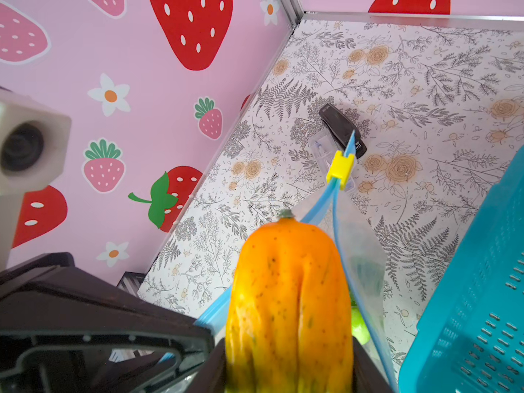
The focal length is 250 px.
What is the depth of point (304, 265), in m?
0.08
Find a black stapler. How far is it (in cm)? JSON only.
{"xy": [340, 126], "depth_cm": 38.7}
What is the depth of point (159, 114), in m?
0.51
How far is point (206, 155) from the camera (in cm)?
61.9
